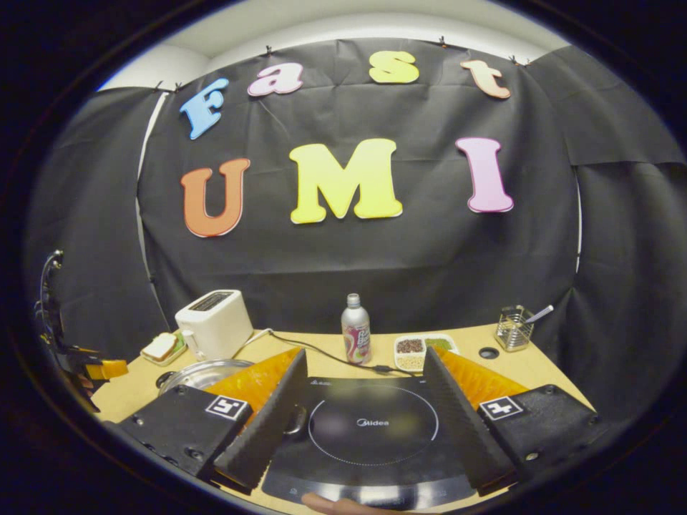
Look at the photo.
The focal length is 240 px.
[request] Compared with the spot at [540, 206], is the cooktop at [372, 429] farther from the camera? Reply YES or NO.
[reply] NO
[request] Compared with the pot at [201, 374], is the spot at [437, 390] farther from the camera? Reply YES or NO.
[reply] NO
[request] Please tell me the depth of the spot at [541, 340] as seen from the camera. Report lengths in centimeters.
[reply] ~67.7 cm
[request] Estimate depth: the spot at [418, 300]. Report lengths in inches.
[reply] ~29.1 in
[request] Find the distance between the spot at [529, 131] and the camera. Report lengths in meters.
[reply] ~0.556 m
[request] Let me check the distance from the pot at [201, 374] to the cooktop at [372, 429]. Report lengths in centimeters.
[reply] ~36.2 cm
